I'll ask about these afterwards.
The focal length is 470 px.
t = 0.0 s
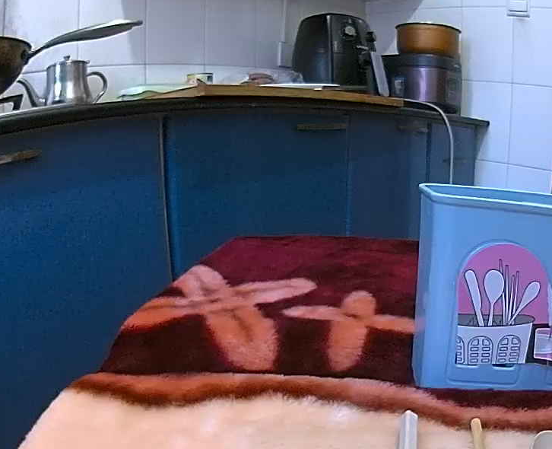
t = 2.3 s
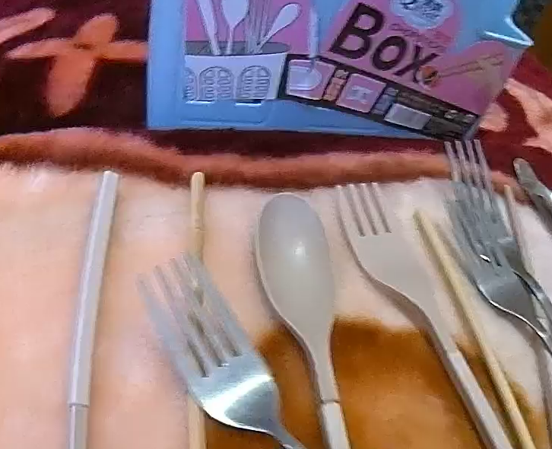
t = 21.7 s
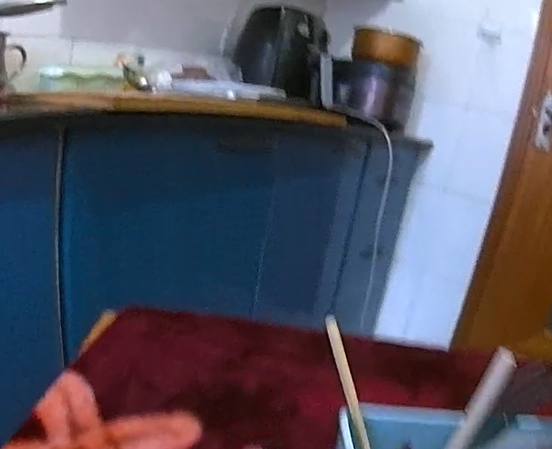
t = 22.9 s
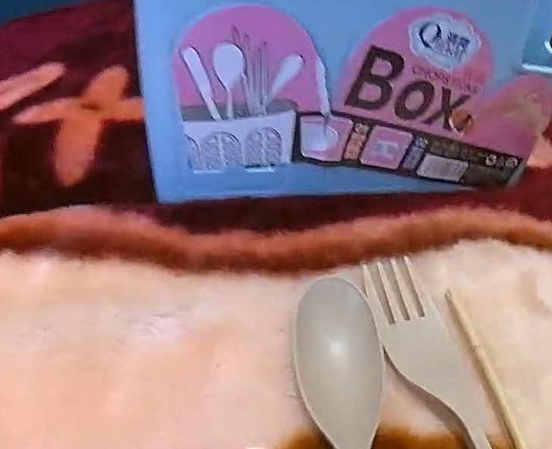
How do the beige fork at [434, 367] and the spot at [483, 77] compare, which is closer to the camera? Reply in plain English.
That's the beige fork at [434, 367].
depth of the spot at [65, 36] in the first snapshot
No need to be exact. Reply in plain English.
30in, roughly.
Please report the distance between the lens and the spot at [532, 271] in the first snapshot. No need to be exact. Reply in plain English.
9in or so.
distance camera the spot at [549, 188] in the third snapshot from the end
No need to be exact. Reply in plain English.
Maybe 10in.
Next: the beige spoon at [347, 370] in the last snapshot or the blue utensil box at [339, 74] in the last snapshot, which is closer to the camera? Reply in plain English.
Pretty sure it's the beige spoon.
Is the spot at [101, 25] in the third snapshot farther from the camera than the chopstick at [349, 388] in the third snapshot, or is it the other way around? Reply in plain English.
I think the spot at [101, 25] in the third snapshot.
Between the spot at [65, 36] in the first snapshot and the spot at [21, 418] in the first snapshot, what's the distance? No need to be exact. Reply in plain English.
Just about 26in.
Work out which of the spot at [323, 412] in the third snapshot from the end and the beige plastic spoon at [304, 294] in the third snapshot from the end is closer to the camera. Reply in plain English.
Should be the spot at [323, 412] in the third snapshot from the end.
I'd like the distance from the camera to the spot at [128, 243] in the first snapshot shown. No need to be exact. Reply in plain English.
Somewhere near 28in.
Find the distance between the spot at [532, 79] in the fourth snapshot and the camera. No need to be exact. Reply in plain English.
7in, roughly.
